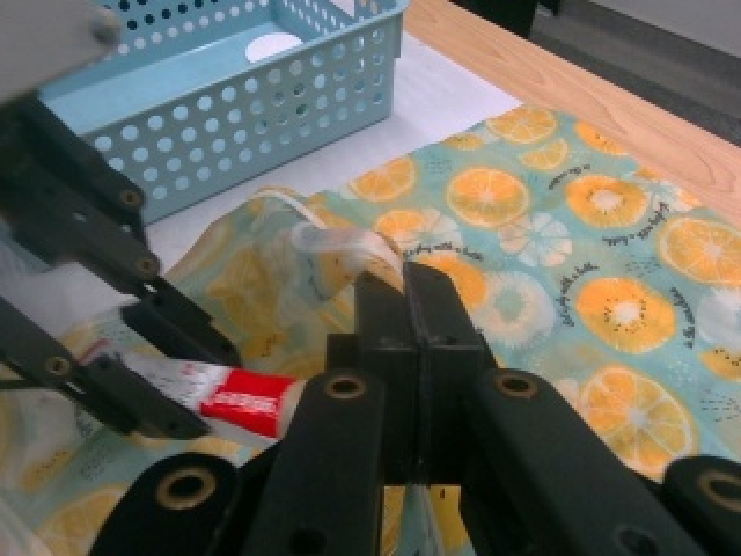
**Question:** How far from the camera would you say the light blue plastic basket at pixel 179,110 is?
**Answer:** 27.9 cm

